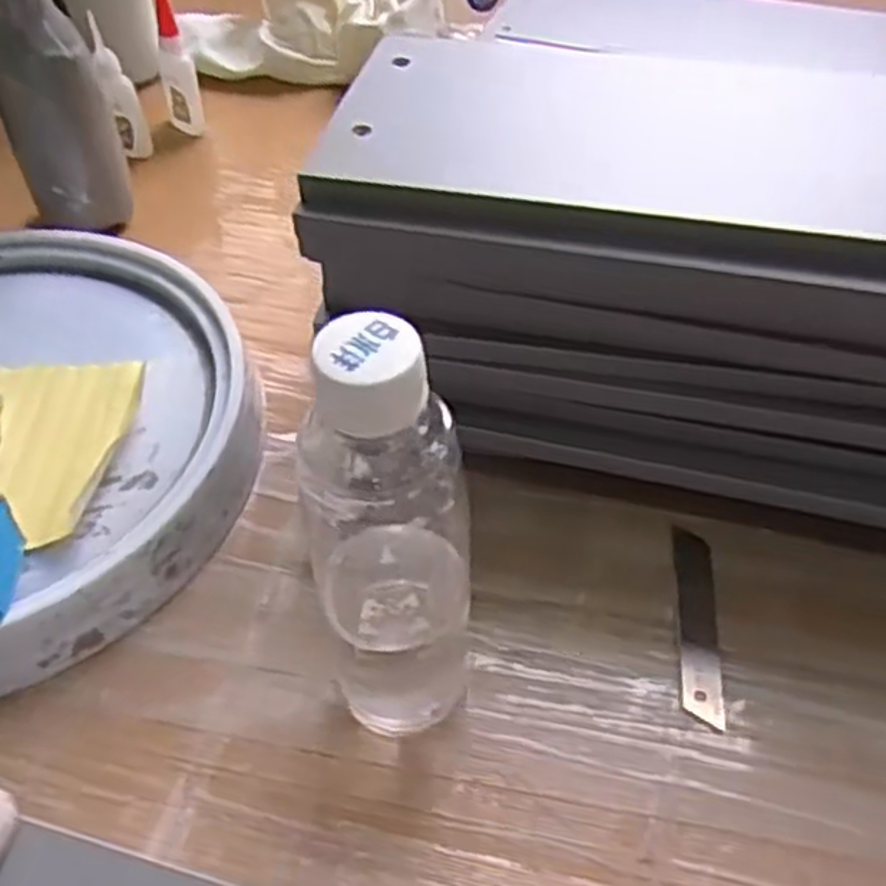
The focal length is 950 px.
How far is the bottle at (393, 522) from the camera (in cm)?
32.8
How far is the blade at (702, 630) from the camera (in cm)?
41.7
